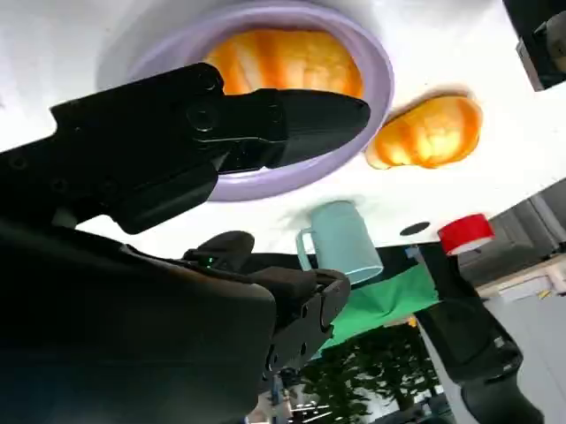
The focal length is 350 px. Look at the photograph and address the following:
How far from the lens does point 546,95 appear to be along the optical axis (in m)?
0.339

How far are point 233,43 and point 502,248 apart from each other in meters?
1.642

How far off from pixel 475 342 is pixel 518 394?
7.78 inches

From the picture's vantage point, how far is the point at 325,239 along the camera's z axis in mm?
440

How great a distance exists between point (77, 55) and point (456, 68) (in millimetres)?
268

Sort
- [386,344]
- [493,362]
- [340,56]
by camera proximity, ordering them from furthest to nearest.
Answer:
[386,344] > [493,362] > [340,56]

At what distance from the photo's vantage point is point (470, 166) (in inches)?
17.58

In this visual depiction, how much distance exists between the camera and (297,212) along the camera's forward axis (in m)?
0.454

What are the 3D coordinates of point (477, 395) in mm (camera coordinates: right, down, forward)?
(647, 604, 1146)

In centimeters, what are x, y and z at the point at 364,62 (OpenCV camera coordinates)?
(5.4, -10.1, 22.7)

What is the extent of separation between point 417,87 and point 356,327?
91.4 cm

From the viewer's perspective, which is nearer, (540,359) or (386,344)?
(540,359)

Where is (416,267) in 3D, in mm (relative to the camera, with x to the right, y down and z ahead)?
(400, 156, 1035)

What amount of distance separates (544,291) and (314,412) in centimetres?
353.9

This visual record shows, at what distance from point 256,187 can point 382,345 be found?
396.3 cm

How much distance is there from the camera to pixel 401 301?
98.4 cm

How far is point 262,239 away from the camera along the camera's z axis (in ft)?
1.674

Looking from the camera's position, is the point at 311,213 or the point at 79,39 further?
the point at 311,213

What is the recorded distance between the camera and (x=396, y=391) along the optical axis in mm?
3783

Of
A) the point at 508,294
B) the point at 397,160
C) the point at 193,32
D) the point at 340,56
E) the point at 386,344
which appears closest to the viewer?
the point at 193,32

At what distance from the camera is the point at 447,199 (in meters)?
0.539

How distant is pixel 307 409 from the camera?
169.92 inches

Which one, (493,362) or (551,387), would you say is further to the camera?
(551,387)
